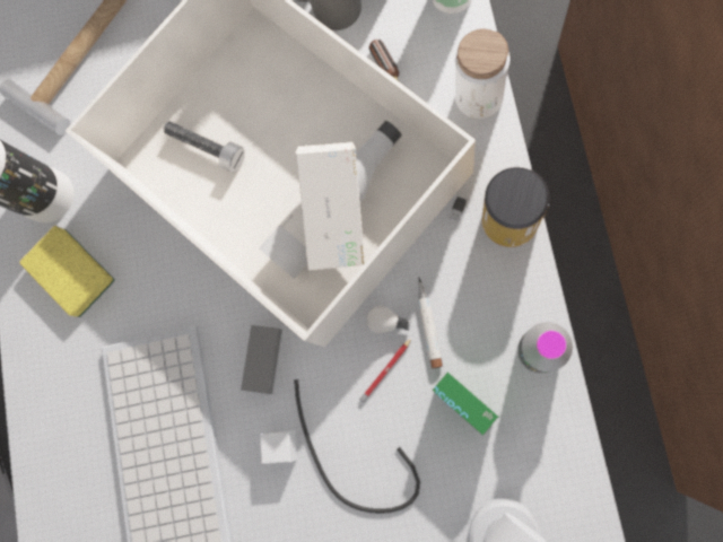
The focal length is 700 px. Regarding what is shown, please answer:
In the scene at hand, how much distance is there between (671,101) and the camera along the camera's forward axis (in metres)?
1.072

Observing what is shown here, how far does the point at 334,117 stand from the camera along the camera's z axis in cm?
95.1

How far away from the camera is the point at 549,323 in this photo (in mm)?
784

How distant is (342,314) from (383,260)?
0.085 m

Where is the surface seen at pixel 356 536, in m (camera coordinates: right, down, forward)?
(-0.006, 0.326, 0.857)

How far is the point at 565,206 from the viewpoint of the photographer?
164.7cm

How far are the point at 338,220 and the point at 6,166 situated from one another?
0.404m

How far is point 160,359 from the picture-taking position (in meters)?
0.912

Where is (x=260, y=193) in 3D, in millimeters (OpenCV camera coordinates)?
(-136, -105, 948)

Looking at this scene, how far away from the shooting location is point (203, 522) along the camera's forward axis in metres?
0.872

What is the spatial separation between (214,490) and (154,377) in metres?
0.163

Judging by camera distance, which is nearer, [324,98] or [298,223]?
[298,223]

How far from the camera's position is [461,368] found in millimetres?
874

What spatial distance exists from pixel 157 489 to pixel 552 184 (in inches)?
45.64

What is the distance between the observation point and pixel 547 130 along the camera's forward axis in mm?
1685

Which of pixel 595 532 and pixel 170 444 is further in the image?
pixel 170 444

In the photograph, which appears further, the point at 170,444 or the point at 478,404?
the point at 170,444
